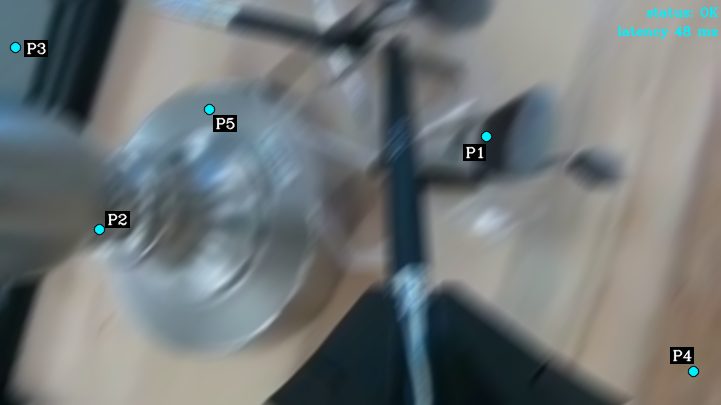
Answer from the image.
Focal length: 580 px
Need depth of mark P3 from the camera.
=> approximately 197.6cm
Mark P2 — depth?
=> approximately 20.1cm
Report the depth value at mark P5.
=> approximately 26.7cm
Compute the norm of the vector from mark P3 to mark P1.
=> approximately 225.7cm
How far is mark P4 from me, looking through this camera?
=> approximately 20.0cm
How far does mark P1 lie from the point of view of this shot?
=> approximately 14.1cm
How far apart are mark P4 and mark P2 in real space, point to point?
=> approximately 21.4cm
